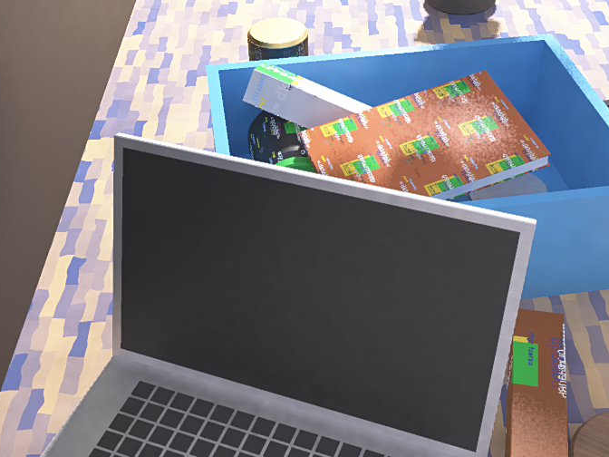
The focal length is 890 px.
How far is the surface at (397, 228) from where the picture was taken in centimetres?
66.6 centimeters
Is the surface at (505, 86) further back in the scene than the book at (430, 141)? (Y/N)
Y
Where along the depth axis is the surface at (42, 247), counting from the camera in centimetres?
91.4 centimeters
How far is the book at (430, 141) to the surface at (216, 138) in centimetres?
21.2 centimeters
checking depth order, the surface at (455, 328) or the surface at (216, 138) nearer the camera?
the surface at (455, 328)
